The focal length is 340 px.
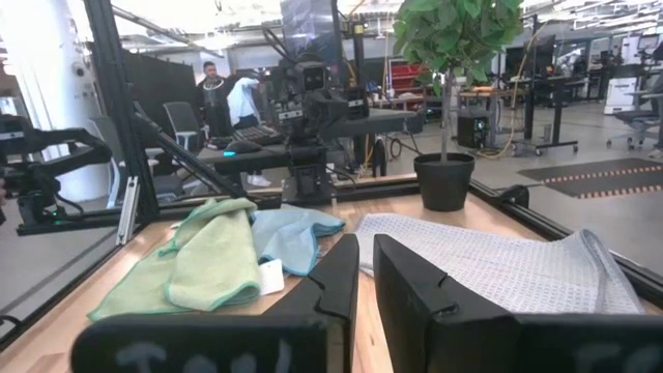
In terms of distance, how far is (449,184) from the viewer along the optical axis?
65.2 cm

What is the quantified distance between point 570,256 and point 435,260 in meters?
0.179

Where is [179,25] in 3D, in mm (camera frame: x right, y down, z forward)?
(-2185, -2337, 4737)

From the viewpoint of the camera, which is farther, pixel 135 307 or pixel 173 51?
pixel 173 51

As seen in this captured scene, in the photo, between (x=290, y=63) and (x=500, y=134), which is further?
(x=500, y=134)

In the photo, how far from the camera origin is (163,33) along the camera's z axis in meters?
4.730

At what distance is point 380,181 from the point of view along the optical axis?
2.863 ft

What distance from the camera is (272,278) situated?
457 millimetres

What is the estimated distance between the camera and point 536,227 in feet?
1.794

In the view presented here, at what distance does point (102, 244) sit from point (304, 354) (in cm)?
77.5

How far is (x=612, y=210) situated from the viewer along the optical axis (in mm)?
2688

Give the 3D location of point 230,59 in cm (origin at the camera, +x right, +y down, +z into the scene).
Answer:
(-155.7, -197.2, 507.1)

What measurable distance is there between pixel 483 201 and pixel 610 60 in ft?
19.229

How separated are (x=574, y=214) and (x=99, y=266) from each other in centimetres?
314.8

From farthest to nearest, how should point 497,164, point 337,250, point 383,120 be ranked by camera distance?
point 497,164, point 383,120, point 337,250

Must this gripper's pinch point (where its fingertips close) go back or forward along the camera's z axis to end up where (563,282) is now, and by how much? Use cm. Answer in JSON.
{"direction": "forward", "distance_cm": 29.8}

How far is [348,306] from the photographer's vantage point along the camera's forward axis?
2.44 inches

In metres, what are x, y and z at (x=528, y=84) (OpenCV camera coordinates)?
(2.822, -1.510, 4.784)

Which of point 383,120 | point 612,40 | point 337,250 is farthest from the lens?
point 612,40

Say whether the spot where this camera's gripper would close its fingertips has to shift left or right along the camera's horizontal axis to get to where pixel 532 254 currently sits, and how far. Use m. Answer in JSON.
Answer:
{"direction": "right", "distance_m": 0.273}

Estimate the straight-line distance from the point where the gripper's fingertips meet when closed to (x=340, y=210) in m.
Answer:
0.620

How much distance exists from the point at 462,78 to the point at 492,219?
26.1cm

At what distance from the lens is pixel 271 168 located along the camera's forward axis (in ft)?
3.764

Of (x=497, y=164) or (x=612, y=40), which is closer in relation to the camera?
(x=497, y=164)

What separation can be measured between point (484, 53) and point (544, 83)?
5133 mm

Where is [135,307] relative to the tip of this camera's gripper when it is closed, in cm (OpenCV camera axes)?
(-26.9, 13.5, 32.4)

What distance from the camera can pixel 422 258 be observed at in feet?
0.274
